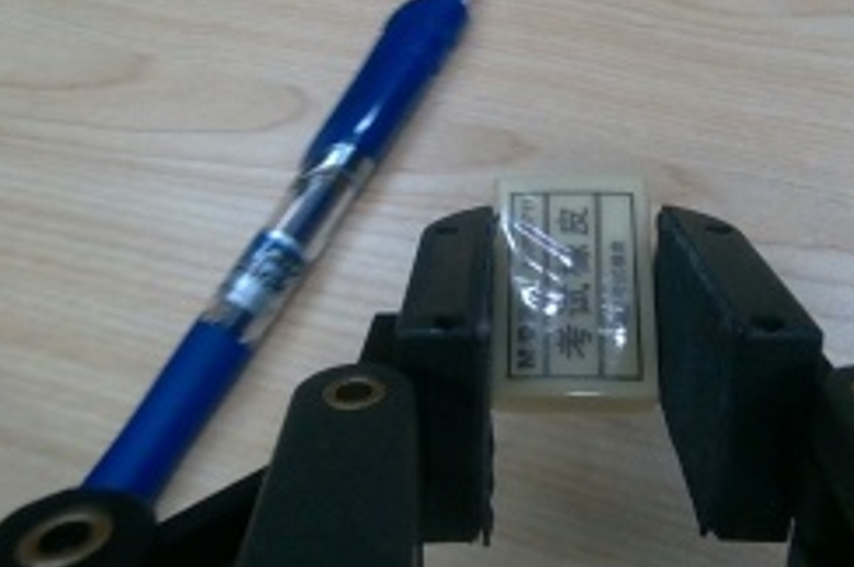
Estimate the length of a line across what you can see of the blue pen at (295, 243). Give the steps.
Real span ≈ 1.1 cm
Edges: (266, 224), (316, 257)
Apparent span = sqrt((316 - 266)^2 + (257 - 224)^2) = 60 px
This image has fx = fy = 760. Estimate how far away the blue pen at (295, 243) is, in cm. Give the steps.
Distance = focal length * real span / apparent span = 760 * 1.1 / 60 = 13.9 cm
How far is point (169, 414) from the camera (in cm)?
13.2
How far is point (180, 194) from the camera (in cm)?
16.1
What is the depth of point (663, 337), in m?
0.097
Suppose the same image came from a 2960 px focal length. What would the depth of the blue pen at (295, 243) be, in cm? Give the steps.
Distance = focal length * real span / apparent span = 2960 * 1.1 / 60 = 54.3 cm
